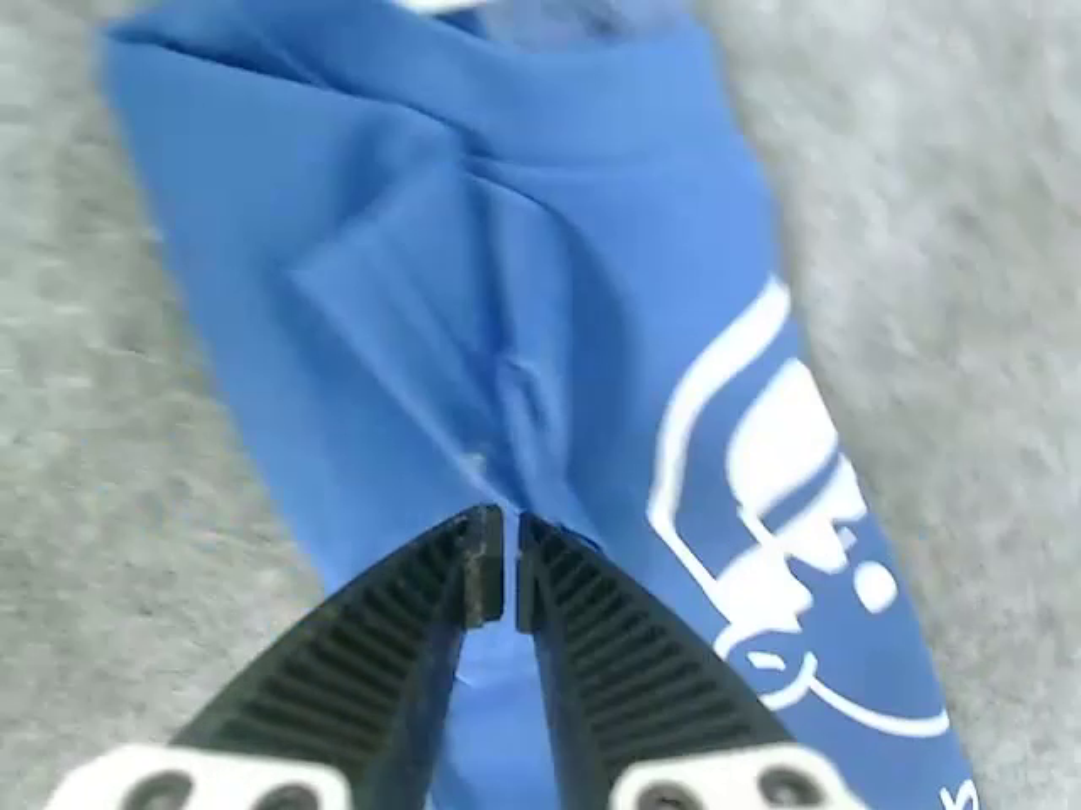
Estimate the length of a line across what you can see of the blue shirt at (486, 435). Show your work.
Actual size ≈ 12.1 cm
Edges: (281, 509), (795, 326)
Size in pixels = √((795 - 281)² + (509 - 326)²) = 546 px
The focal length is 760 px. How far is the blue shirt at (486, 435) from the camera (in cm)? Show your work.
Distance = focal length × actual size / size in pixels = 760 × 12.1 / 546 = 16.8 cm
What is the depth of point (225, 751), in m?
0.08
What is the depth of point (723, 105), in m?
0.15
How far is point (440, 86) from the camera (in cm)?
14.4
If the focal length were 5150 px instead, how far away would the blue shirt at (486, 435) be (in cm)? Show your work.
Distance = focal length × actual size / size in pixels = 5150 × 12.1 / 546 = 114.1 cm
